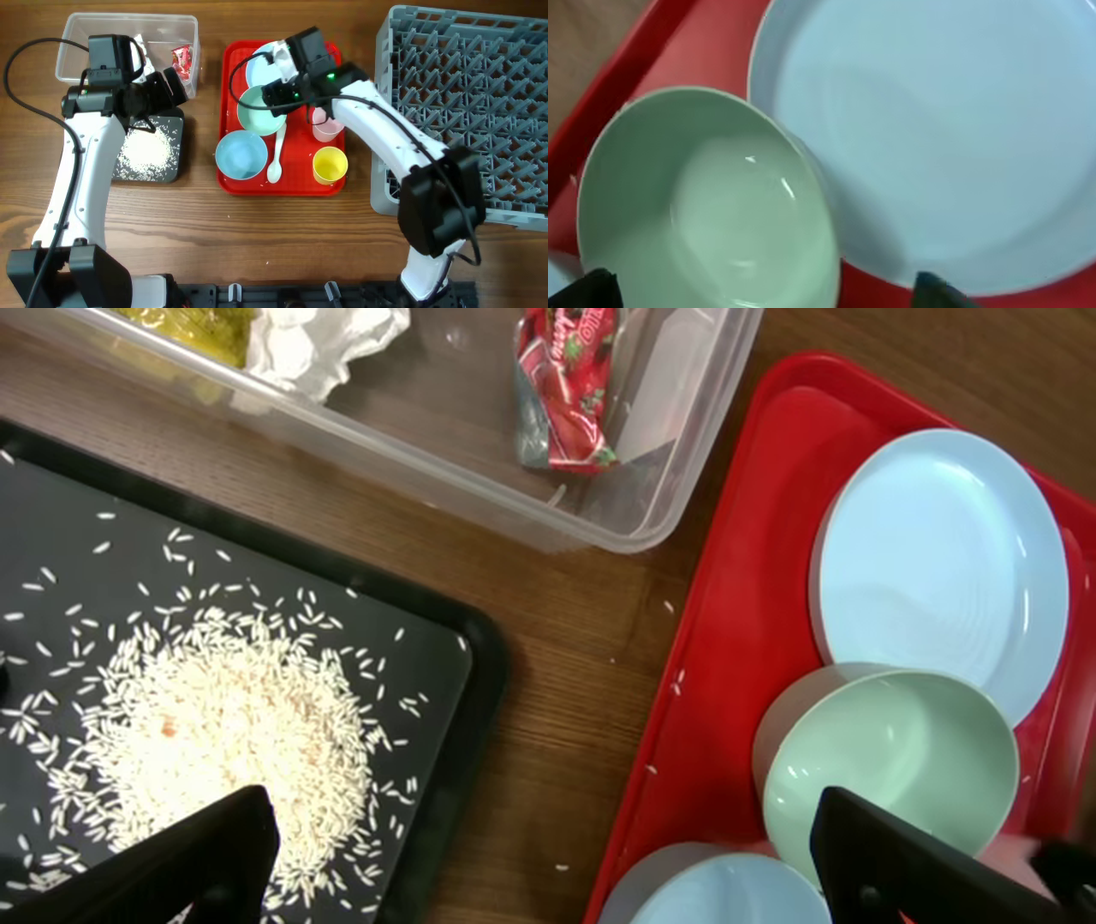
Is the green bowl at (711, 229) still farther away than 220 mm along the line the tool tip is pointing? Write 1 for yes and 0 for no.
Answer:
0
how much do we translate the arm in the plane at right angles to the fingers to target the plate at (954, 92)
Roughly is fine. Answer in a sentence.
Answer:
Move 95 mm right and 9 mm up to align with the plate at (954, 92).
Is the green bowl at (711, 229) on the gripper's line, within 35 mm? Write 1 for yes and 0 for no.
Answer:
0
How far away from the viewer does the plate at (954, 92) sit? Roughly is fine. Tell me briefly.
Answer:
Approximately 202 mm.
